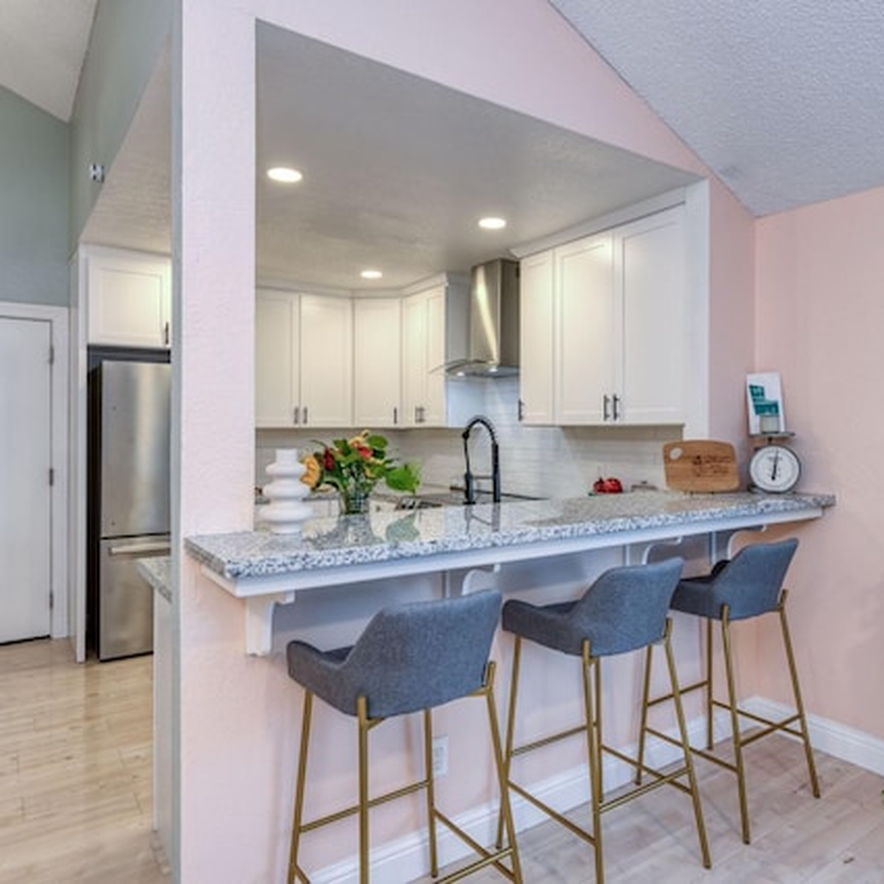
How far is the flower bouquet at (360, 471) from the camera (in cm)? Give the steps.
Endpoints: (301, 475), (419, 474)
Actual size ≈ 35.8 cm
Size in the image = √((419 − 301)² + (475 − 474)²) = 118 px
Focal length ≈ 690 px
Distance from the camera = focal length × actual size ÷ size in the image = 690 × 35.8 ÷ 118 = 209.3 cm
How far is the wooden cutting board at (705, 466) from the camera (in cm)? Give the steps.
Endpoints: (663, 466), (739, 466)
Actual size ≈ 29.9 cm
Size in the image = 739 − 663 = 76 px
Distance from the camera = focal length × actual size ÷ size in the image = 690 × 29.9 ÷ 76 = 271.5 cm
